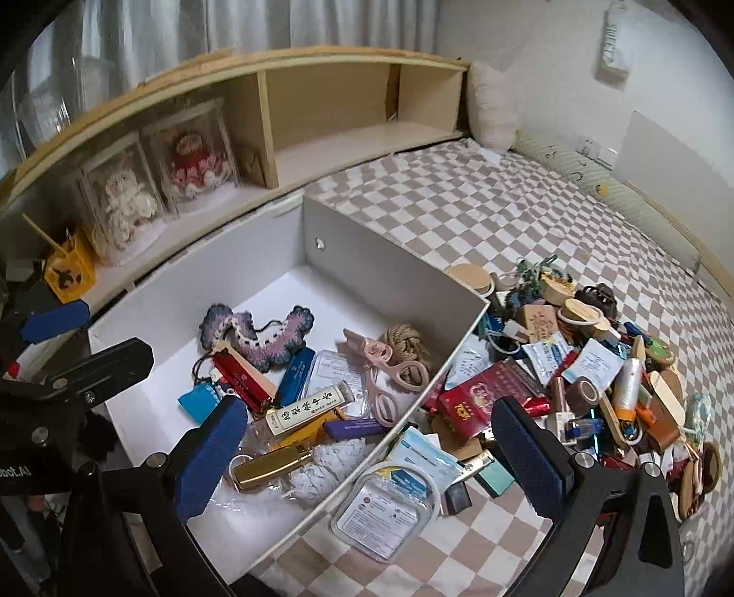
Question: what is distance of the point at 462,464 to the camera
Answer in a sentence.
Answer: It's 23 centimetres away.

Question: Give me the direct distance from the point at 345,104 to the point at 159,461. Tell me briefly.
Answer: Just about 100 centimetres.

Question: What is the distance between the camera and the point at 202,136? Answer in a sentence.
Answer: I'd estimate 46 centimetres.

